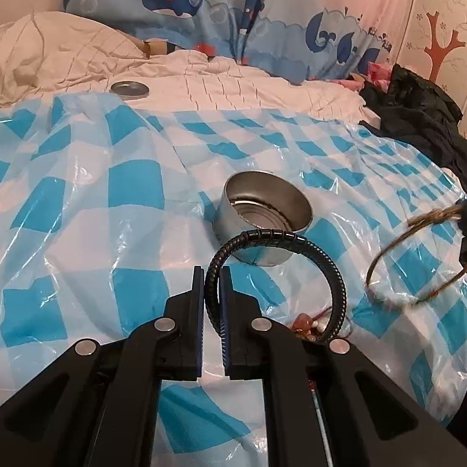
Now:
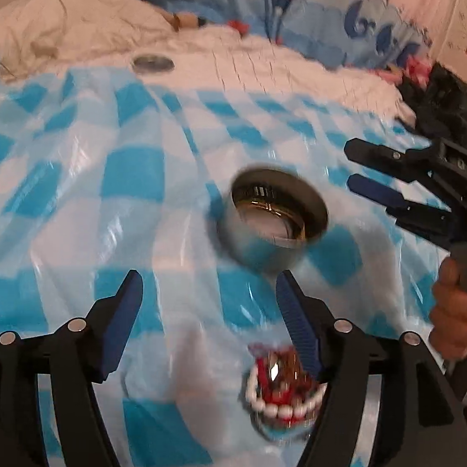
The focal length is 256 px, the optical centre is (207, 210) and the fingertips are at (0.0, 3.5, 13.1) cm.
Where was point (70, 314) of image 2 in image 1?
[91, 317]
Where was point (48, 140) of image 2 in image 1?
[47, 160]
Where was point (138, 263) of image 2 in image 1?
[149, 264]
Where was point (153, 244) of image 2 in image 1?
[160, 247]
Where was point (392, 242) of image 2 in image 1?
[370, 228]
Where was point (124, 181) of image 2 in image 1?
[127, 192]
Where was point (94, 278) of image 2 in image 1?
[112, 281]
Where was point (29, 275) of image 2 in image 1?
[46, 284]
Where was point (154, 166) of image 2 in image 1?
[153, 178]
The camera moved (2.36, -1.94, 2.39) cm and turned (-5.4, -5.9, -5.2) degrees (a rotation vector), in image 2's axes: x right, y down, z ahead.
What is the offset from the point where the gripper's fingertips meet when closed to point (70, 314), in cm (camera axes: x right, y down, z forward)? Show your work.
Match in image 1: (91, 317)
Lens distortion: too large to triangulate
Depth by eye ≈ 16.2 cm
Right of the camera ≈ -10.3 cm
Down from the camera ≈ 7.8 cm
From the fingertips = (right, down, depth) - fingertips = (-10.3, 7.8, 16.2) - (0.0, 3.5, 13.1) = (-10.3, 4.3, 3.1) cm
Is that point where the fingertips would close? no
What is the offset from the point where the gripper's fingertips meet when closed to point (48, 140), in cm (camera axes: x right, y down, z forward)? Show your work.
Match in image 1: (47, 160)
Lens distortion: too large to triangulate
Depth by eye ≈ 21.8 cm
Right of the camera ≈ -16.2 cm
Down from the camera ≈ -7.1 cm
From the fingertips = (right, down, depth) - fingertips = (-16.2, -7.1, 21.8) - (0.0, 3.5, 13.1) = (-16.2, -10.6, 8.7) cm
Is that point where the fingertips would close? no
